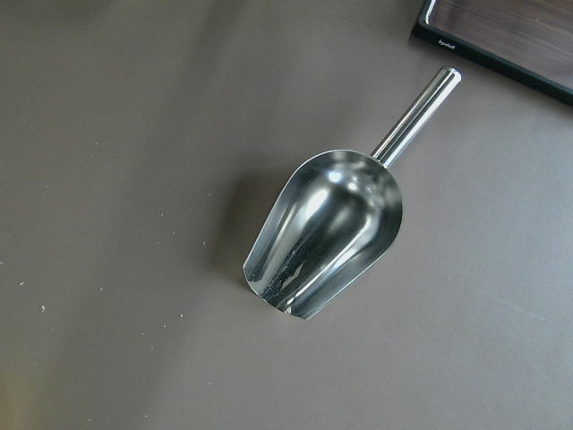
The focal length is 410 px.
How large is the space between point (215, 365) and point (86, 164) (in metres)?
0.202

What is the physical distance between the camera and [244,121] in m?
0.363

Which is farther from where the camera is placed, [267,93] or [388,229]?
[267,93]

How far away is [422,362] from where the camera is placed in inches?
14.16

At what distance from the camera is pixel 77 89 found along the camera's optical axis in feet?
1.162

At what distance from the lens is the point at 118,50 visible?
0.359m

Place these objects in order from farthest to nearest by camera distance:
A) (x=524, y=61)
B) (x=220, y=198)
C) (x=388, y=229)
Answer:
(x=524, y=61) → (x=220, y=198) → (x=388, y=229)

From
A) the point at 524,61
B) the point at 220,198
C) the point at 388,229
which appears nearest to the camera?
the point at 388,229

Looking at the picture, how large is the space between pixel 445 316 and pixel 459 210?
0.095 metres

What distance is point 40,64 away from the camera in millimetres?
353

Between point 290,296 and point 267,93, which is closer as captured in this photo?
point 290,296

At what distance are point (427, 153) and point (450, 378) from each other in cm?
19.9

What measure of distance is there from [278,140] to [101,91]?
0.158 m

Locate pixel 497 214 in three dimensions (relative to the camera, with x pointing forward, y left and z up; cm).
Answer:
(37.4, -18.9, -0.1)

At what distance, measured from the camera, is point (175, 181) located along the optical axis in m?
0.355

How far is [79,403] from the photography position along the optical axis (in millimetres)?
337

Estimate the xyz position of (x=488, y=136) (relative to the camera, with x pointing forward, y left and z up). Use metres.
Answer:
(0.378, -0.184, 0.070)

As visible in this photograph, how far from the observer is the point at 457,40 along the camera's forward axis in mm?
368

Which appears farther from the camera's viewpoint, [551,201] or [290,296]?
[551,201]

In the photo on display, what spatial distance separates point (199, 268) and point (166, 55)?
18.7cm

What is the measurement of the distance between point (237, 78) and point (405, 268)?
22.3cm

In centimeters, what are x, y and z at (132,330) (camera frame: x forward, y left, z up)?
(34.4, 12.9, -9.7)

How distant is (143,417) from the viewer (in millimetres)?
340
